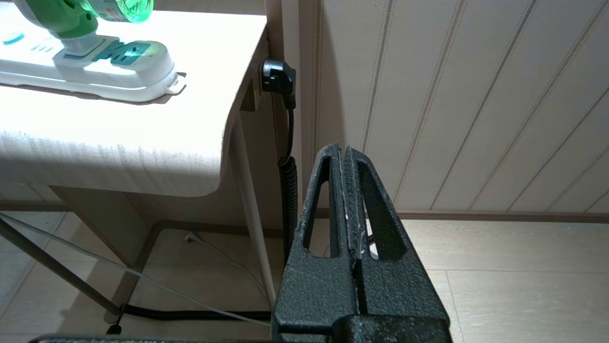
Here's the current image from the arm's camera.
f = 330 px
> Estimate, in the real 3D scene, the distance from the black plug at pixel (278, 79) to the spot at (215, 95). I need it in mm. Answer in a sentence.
The vector from the black plug at pixel (278, 79) to the spot at (215, 95) has a length of 86 millimetres.
